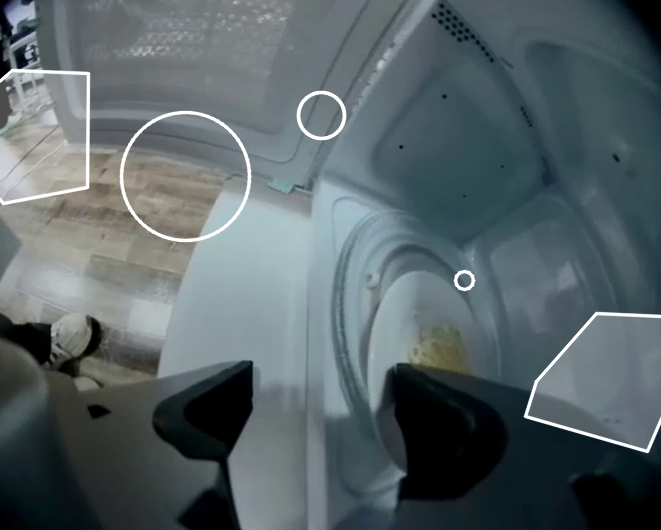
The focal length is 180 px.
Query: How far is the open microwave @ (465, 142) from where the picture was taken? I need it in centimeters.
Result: 13.9
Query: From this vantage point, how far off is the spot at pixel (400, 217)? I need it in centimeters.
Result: 19.5
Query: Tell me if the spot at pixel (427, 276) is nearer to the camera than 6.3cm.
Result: nope
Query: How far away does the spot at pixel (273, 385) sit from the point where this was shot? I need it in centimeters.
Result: 11.2
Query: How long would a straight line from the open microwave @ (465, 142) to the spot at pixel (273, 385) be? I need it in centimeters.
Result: 27.1
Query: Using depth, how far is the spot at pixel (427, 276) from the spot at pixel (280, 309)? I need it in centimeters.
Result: 11.9
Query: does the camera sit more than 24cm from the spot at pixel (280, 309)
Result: nope
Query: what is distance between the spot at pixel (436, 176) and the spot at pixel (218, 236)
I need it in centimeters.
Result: 22.9
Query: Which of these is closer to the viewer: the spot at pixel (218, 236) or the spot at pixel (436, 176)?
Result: spot at pixel (218, 236)
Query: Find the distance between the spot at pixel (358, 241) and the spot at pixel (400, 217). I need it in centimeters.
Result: 8.3
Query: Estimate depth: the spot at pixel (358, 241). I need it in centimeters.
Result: 14.4
